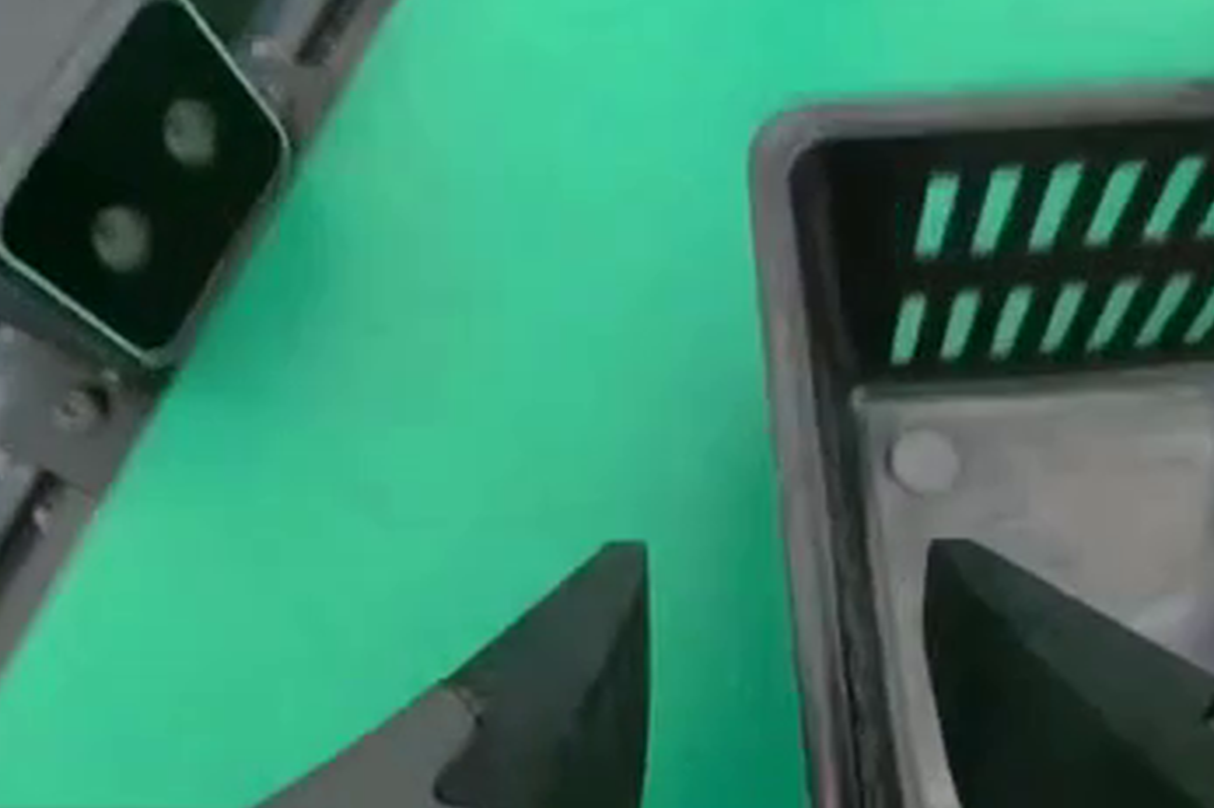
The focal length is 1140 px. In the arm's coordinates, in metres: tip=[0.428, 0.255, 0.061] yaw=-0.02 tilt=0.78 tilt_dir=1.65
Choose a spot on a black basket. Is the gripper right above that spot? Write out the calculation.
Black basket: pixel (1033, 239)
Going straight down, the gripper lands at: (787, 684)
Offset right in the image ≈ 0.029 m
Offset up in the image ≈ 0.040 m
Image right, in the arm's axes = (cos(yaw), sin(yaw)) = (cos(-0.02), sin(-0.02)) = (1.000, -0.020)
Image up, in the arm's axes = (-sin(yaw), cos(yaw)) = (0.020, 1.000)
Move = offset right × image right + offset up × image up = 0.029 × (1.000, -0.020) + 0.040 × (0.020, 1.000) = (0.030, 0.039) m
Target = tip + move = (0.428, 0.255) + (0.030, 0.039) = (0.458, 0.294) m
Length of the move = √(0.030² + 0.039²) = 0.049 m
Lined up (within 0.02 m)? 0.049 ≥ 0.02, so no
